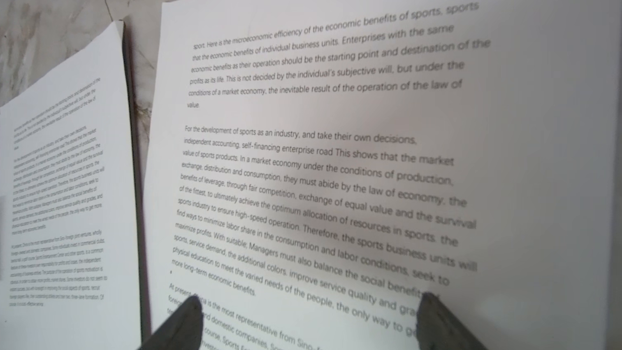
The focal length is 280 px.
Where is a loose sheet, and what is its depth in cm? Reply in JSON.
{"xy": [349, 163], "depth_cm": 11.3}
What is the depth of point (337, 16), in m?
0.12
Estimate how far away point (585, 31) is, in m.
0.08
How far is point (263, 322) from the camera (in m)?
0.13
